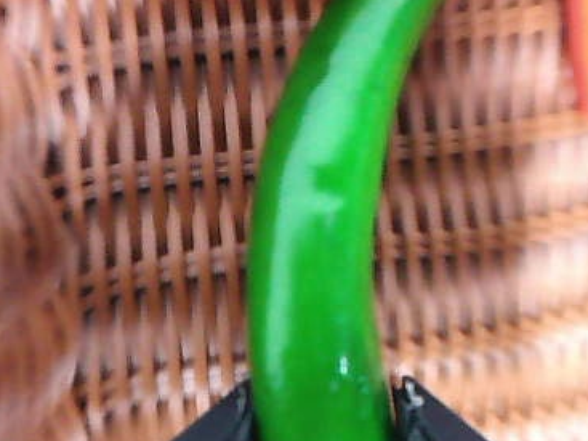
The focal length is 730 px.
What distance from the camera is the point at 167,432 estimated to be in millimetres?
160

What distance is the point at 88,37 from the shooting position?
0.514 ft

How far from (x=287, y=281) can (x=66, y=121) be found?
0.08 metres

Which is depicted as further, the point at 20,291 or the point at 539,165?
the point at 539,165

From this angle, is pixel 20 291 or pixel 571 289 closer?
pixel 20 291

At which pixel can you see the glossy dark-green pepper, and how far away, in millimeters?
(319, 270), 101 millimeters

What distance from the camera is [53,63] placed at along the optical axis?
155 millimetres

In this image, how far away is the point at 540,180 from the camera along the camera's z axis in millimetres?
166

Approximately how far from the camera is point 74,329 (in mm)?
158

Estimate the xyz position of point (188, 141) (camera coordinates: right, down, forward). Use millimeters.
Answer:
(-23, -17, 160)

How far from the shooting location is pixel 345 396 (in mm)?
97

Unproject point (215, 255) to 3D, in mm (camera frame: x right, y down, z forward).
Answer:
(-17, 8, 161)

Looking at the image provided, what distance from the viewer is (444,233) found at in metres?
0.16

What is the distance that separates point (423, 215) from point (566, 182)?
35 mm

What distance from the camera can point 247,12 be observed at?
0.16m

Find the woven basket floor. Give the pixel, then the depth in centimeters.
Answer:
(527, 270), 16.7 centimeters

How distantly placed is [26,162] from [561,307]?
0.12 meters

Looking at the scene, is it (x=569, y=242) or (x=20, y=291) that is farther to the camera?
(x=569, y=242)

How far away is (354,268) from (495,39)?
8.6 centimetres
